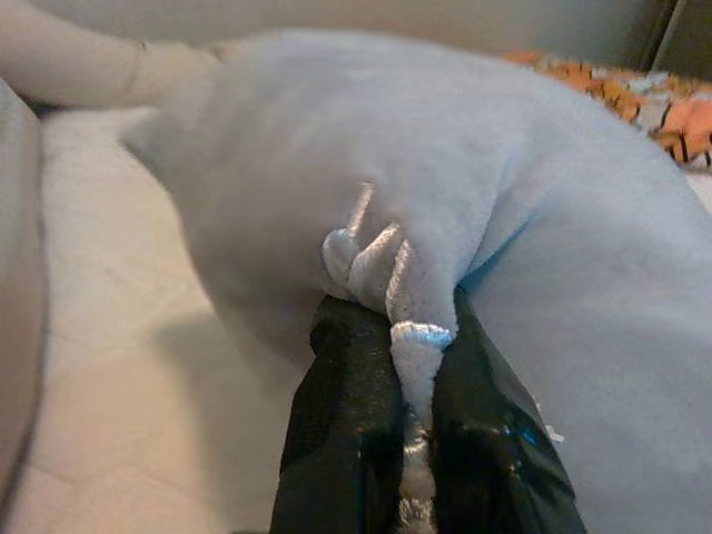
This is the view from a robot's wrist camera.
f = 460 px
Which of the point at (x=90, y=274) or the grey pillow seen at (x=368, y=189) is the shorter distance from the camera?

The grey pillow seen at (x=368, y=189).

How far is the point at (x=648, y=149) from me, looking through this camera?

About 147 millimetres.

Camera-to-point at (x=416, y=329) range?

About 67 millimetres.

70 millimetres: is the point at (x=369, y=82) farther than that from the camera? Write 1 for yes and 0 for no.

1

